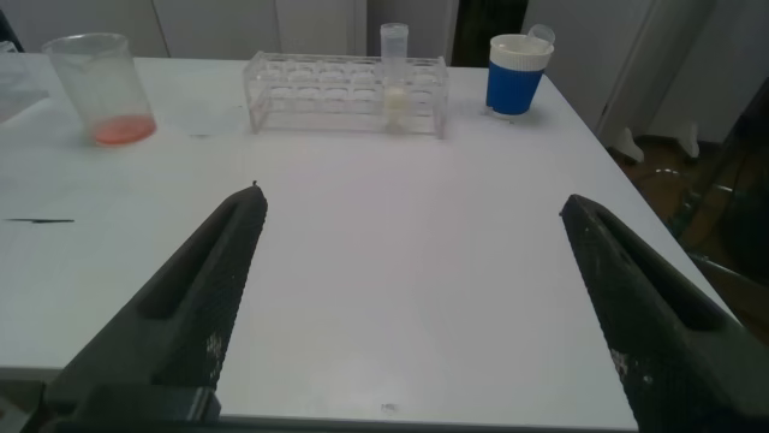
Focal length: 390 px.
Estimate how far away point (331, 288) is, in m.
0.30
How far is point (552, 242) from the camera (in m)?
0.35
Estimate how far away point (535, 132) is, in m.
0.50
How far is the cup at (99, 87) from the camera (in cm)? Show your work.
Physical size ≈ 12.2 cm
Endpoints: (82, 35), (119, 144)
Apparent size = √((119 − 82)² + (144 − 35)²) = 115 px
Depth = focal length × physical size / apparent size = 390 × 12.2 / 115 = 41.4 cm
